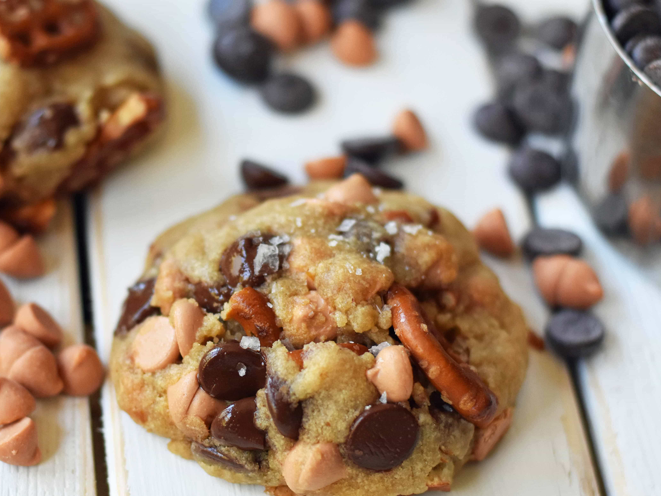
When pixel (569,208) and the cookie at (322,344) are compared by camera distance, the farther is pixel (569,208).
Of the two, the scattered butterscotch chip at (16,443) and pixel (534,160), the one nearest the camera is the scattered butterscotch chip at (16,443).
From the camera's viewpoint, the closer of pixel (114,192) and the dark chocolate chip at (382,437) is the dark chocolate chip at (382,437).
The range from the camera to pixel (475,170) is 26.4 cm.
